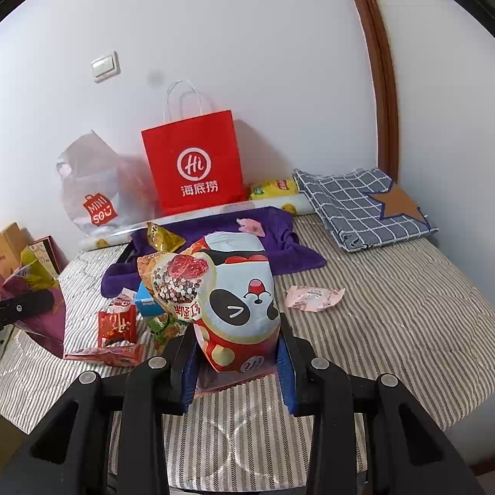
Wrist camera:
Suppose a depth sensor's output is colored so far things are bright and near things are dark. Which of the small pink candy packet seen at (313, 299) or the panda packet seen at (218, 286) shows up brighter?
The small pink candy packet.
A cursor meant for the small pink candy packet seen at (313, 299) was placed on the panda packet seen at (218, 286) by mistake. Which direction, as seen in this photo, corrects it: right or left?
Right.
When rendering a z-buffer whose values increase with distance from the camera, which has the smaller value, the panda packet seen at (218, 286) or the small pink candy packet seen at (313, 299)?
The panda packet.
Split the photo with one vertical cut so the panda packet seen at (218, 286) and the small pink candy packet seen at (313, 299) land in different parts: is the small pink candy packet seen at (313, 299) in the right or left part?
Right.
